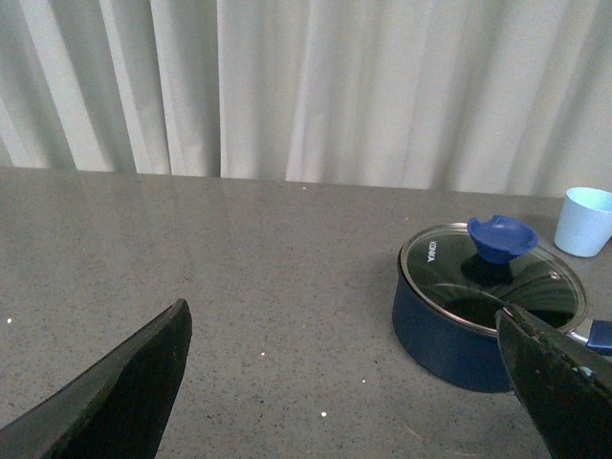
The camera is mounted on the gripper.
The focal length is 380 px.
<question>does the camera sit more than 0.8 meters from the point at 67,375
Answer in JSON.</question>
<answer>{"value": false}</answer>
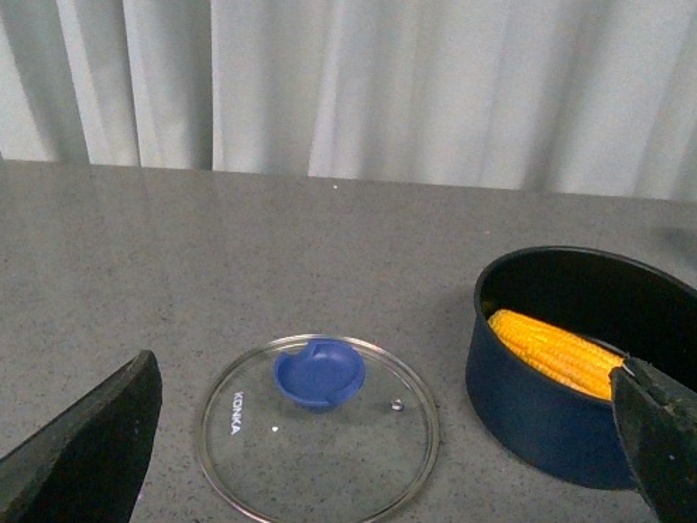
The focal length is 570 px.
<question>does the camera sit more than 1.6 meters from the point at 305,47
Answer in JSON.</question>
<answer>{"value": false}</answer>
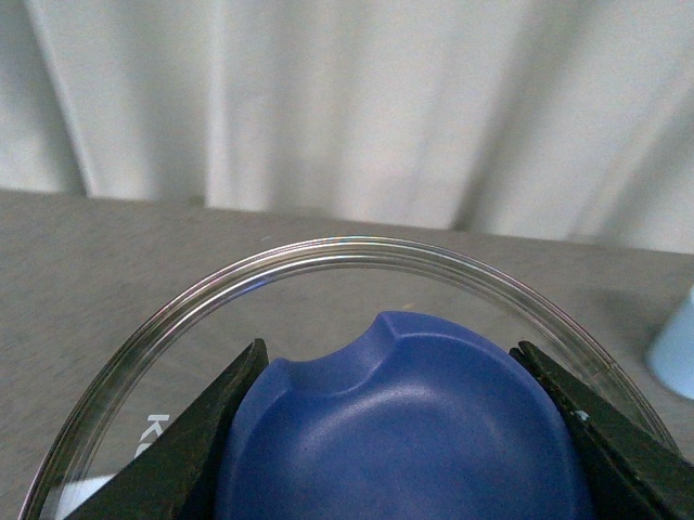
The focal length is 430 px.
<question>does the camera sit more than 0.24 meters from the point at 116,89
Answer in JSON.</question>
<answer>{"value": true}</answer>
